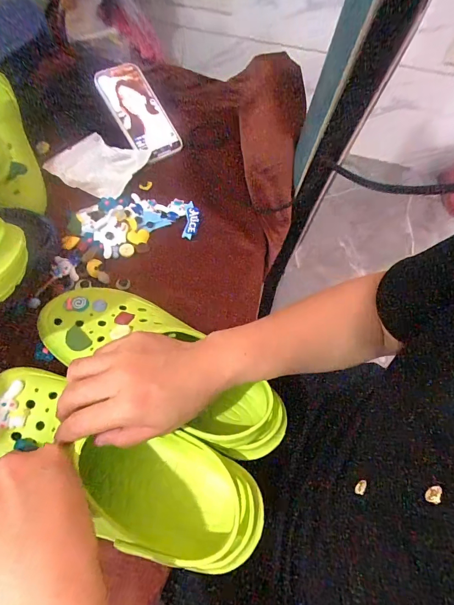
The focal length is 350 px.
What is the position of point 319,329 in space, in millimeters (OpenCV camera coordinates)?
(97, 29, 370)

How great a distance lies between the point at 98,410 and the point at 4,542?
0.091m

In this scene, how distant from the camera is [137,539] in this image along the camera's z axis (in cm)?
27.9

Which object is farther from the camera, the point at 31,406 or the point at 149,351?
the point at 31,406

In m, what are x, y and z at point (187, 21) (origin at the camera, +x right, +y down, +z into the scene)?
(-0.165, -1.177, 1.477)

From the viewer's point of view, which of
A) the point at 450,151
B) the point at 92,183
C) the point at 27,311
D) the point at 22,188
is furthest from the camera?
the point at 450,151

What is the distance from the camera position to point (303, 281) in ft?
4.911

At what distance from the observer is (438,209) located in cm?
140.8

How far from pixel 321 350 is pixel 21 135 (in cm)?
53.4

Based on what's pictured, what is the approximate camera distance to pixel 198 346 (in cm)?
32.1

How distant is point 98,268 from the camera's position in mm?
469

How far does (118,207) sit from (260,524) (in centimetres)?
44.2

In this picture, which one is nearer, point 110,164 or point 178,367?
point 178,367

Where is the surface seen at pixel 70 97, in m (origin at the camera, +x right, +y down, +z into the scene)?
(-0.253, -0.330, 0.568)

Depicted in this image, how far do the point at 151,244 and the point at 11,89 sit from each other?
0.349 m

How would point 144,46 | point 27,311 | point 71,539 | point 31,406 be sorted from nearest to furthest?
point 71,539
point 31,406
point 27,311
point 144,46

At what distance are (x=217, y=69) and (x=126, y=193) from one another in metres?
1.587

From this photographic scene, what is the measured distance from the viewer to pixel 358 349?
0.382 m

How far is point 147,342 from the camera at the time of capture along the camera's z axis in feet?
0.987

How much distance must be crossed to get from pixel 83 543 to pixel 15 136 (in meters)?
0.533

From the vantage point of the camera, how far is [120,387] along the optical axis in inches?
10.68

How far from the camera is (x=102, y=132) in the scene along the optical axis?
598mm

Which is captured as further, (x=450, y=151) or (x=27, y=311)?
(x=450, y=151)
